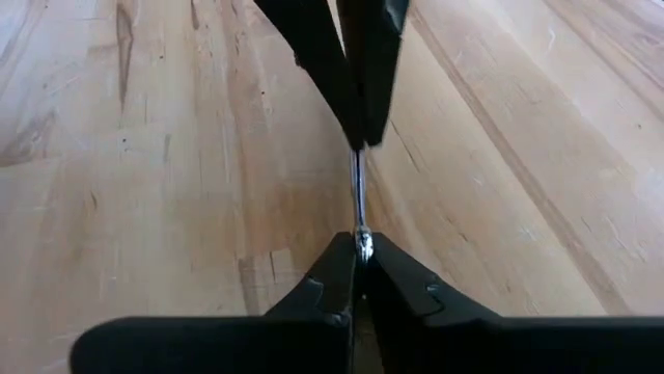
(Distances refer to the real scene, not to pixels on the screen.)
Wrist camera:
The distance separating the spot at x=114, y=79 and the spot at x=62, y=21 is roughly 7.8 cm.
Seen from the camera, the spot at x=114, y=79 lies at a depth of 16.5 cm.
In camera coordinates, the spot at x=135, y=204 has a depth of 12.5 cm.
By my estimate, the spot at x=62, y=21 is 19.9 cm from the camera.
Between the spot at x=297, y=39 and the spot at x=221, y=140, the one closer to the camera is the spot at x=297, y=39.
Measured from the camera, the spot at x=107, y=216 is 12.3 cm away.
In camera coordinates, the spot at x=383, y=41 has a depth of 8.8 cm.
